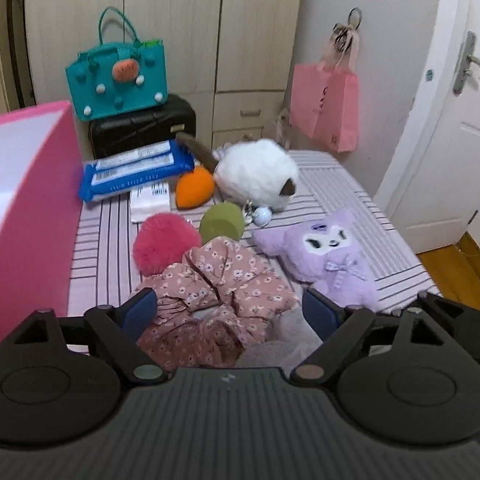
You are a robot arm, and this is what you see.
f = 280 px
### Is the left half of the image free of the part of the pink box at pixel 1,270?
no

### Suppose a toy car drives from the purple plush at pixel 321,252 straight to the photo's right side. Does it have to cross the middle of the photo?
no

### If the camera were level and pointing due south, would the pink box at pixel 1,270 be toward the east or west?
east

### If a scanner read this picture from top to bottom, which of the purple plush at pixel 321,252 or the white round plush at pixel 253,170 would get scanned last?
the purple plush

